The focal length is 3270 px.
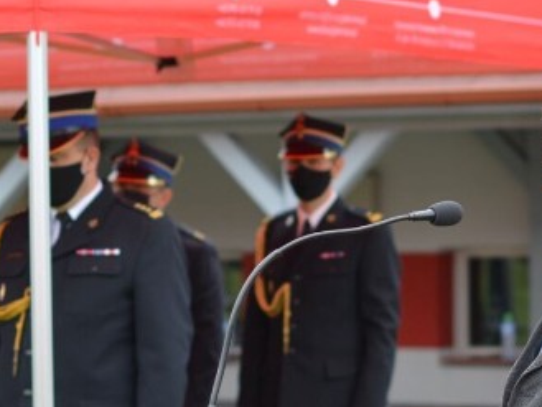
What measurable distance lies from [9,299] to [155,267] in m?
0.49

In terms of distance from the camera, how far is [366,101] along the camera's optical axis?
20.6m

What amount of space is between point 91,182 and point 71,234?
0.67 ft

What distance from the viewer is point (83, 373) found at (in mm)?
9538

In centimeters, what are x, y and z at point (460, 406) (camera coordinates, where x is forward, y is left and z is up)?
(2532, -147, -157)

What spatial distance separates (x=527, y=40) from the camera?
10064 mm

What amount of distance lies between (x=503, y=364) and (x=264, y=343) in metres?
13.6

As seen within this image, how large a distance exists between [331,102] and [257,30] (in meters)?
12.2

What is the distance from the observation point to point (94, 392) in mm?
9525

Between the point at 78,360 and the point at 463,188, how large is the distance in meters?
15.8

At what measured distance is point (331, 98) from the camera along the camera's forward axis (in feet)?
67.6

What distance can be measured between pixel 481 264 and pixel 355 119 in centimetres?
480

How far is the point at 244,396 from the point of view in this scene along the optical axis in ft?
38.1

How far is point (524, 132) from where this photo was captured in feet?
79.6

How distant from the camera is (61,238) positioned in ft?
31.6

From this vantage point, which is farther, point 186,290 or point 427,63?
point 427,63

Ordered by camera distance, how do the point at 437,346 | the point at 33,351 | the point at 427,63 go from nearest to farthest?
the point at 33,351, the point at 427,63, the point at 437,346

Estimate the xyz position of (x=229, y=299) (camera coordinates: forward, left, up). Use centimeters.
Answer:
(2566, 32, -75)

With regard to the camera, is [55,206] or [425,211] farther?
[55,206]

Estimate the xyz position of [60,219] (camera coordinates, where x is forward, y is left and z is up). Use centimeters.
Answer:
(975, 63, -5)

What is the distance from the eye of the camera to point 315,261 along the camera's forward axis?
11290 millimetres

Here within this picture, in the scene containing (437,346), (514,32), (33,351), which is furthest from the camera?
(437,346)

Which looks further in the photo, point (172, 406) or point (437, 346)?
point (437, 346)
